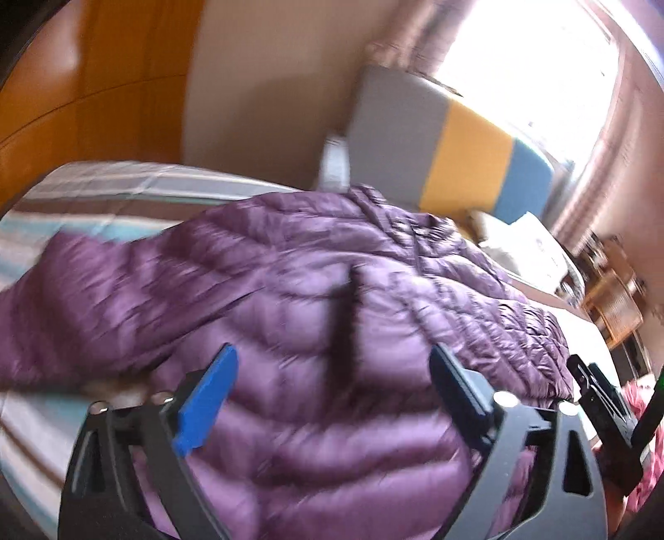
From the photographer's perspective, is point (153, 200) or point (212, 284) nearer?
point (212, 284)

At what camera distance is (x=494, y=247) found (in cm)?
66.9

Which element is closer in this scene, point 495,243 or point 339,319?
point 339,319

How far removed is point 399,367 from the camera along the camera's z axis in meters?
0.17

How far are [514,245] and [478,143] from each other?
0.47 metres

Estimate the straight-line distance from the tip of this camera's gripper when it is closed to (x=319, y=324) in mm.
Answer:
56

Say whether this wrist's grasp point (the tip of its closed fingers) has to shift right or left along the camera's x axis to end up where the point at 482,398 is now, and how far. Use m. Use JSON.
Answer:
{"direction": "right", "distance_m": 0.050}

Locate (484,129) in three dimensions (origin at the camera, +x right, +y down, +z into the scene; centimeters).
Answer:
(63.8, -59.9, 79.3)

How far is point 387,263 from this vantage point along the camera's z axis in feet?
0.83

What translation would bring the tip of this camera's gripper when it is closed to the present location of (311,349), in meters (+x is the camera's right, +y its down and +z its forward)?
(-0.014, 0.019, 0.044)

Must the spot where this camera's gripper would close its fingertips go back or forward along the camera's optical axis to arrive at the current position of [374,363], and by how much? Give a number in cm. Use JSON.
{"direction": "forward", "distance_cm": 4.0}

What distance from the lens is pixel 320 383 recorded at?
15.9 centimetres

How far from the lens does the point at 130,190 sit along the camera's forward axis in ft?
0.93

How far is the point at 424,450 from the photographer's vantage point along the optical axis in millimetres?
126

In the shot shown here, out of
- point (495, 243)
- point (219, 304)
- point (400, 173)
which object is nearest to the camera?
point (219, 304)

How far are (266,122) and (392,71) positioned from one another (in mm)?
671

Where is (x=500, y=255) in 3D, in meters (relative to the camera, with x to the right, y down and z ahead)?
(0.520, -0.058, 0.660)

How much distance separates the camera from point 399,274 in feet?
0.81

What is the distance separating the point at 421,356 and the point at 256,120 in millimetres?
1308

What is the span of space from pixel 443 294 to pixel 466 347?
64mm

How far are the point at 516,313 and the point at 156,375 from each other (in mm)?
386

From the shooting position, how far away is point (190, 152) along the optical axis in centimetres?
119.5

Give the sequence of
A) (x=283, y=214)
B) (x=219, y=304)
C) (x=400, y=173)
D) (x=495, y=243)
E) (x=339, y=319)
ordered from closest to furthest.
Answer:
(x=219, y=304), (x=339, y=319), (x=283, y=214), (x=495, y=243), (x=400, y=173)

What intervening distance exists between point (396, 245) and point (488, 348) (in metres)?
0.15

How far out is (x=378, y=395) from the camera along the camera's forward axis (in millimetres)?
159

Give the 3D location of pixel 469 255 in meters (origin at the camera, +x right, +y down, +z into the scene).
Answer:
(0.194, -0.026, 0.322)

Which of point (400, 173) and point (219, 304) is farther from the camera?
point (400, 173)
